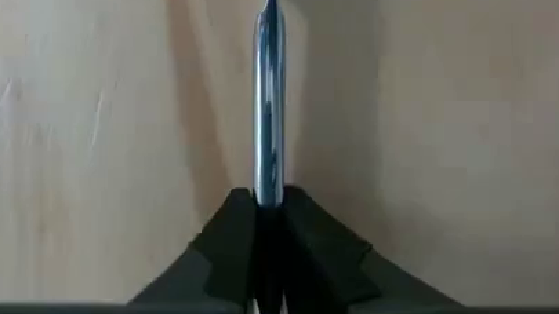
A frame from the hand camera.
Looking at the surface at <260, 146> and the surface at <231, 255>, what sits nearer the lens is the surface at <231, 255>.
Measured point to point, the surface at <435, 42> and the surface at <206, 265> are 7.6 centimetres apart.
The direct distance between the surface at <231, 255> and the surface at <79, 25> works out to 8.4 centimetres.
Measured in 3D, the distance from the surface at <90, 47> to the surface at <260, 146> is 5.5 centimetres.
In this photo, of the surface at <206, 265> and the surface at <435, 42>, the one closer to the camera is the surface at <206, 265>.
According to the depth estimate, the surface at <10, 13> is 11.8 centimetres from the camera.
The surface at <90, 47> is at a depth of 11.6 centimetres.
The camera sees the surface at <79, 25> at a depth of 11.6 centimetres.
